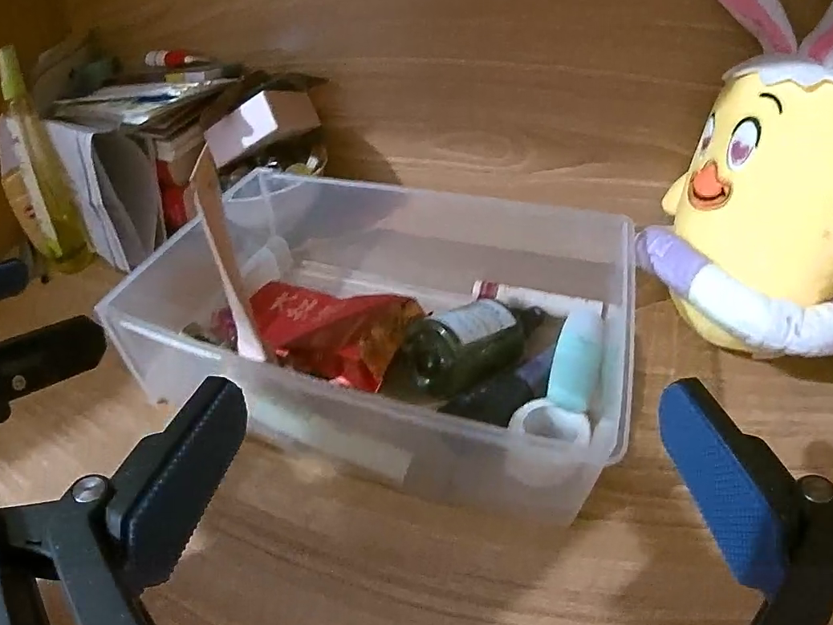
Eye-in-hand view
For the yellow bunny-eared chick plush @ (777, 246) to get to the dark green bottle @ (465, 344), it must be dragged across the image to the left.
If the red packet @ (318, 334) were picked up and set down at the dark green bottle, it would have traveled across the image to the right.
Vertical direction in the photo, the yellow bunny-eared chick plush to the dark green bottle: down.
